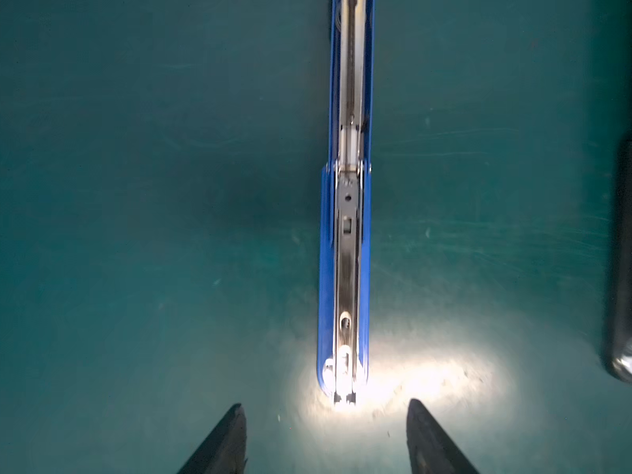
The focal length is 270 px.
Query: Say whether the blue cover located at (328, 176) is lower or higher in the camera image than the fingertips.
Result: Higher
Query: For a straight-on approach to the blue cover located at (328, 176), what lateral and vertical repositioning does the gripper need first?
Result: Right by 4 mm, up by 52 mm
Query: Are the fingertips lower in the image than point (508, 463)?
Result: No
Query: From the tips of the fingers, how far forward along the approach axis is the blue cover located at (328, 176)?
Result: 116 mm
